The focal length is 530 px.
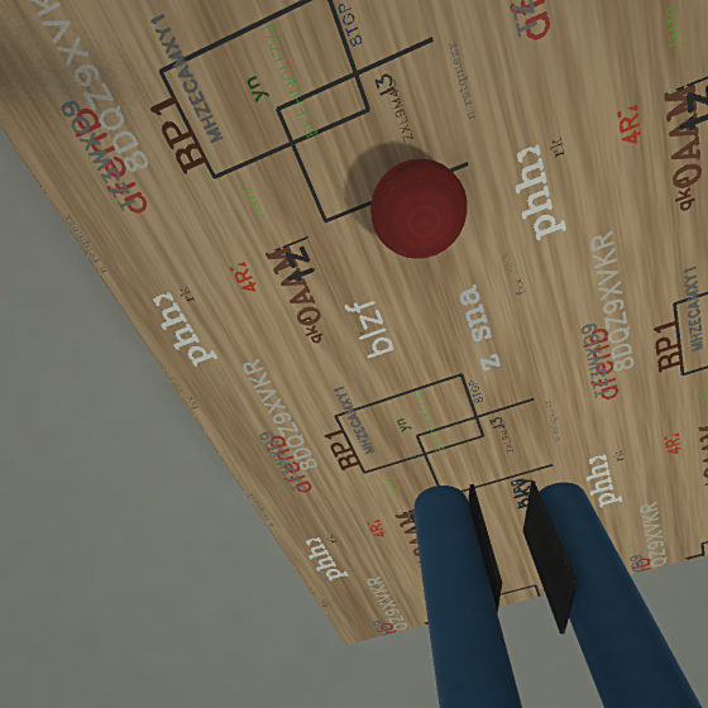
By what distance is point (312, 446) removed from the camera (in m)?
0.509

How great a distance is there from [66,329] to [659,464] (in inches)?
53.94

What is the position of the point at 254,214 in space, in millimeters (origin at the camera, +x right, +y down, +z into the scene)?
(-75, -106, 401)

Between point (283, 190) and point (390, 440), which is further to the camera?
point (390, 440)

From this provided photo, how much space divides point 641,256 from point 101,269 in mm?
429

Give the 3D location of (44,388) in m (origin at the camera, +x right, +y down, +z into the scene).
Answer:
(-0.860, 0.097, 1.468)

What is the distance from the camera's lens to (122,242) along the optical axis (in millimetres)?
411

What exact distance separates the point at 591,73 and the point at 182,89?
10.90 inches

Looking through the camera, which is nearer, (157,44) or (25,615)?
(157,44)

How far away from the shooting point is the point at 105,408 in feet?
4.926

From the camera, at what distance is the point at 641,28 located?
34.4 centimetres

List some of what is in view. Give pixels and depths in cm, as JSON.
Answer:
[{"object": "ball", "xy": [419, 209], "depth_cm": 33.4}]

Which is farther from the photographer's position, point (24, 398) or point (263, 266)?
point (24, 398)

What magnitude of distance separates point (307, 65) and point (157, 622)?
2125 mm

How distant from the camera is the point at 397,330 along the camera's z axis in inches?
17.67

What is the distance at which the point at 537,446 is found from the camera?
1.671ft

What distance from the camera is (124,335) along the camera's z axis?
1389 mm

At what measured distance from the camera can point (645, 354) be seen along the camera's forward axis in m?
0.461
